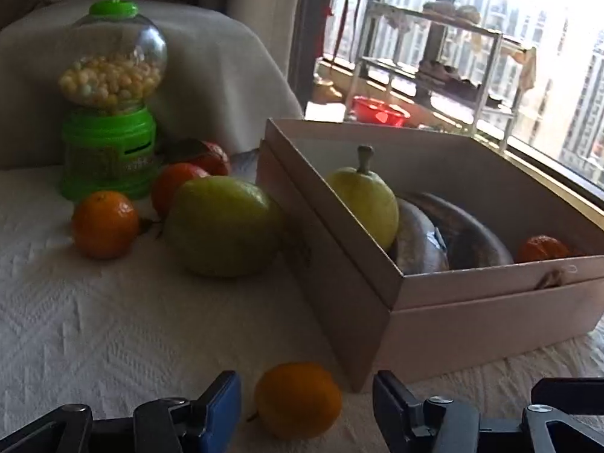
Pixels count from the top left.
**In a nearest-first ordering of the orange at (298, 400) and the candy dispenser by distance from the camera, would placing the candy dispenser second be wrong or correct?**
Correct

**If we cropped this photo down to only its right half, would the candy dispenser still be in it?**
No

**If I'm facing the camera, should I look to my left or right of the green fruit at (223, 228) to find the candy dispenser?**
Right

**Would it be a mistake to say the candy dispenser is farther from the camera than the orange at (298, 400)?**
No

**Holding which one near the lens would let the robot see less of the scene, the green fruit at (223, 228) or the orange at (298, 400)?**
The green fruit

